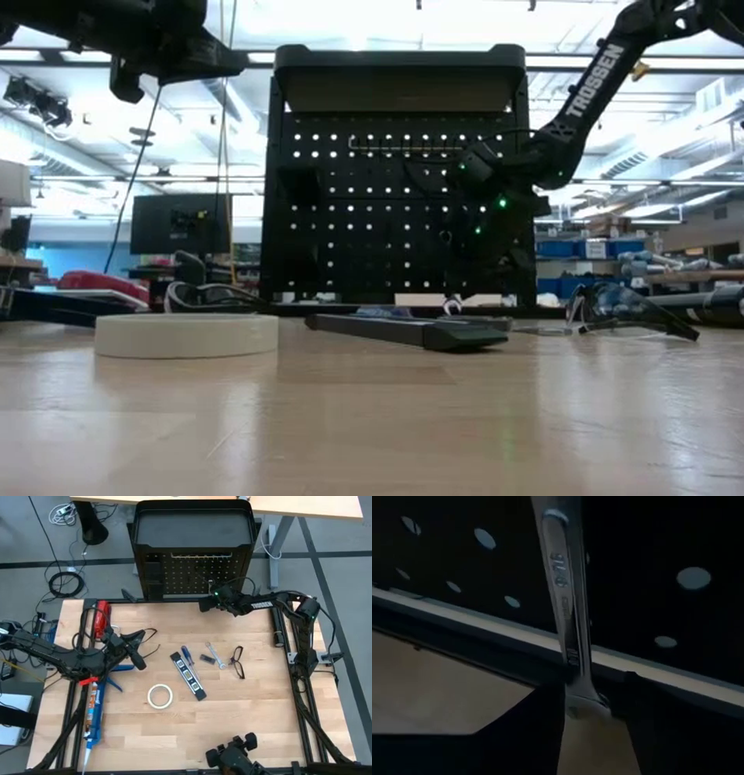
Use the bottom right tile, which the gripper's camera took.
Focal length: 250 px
[request] What planar nudge makes the fingers point straight at the silver wrench @ (568, 612)? Answer in centimetres. Use signs: + is left and down.
[reply] [1.0, -3.6]
[request] How far away from the viewer does the silver wrench @ (568, 612) sit? Answer in centimetres.
[reply] 7.6
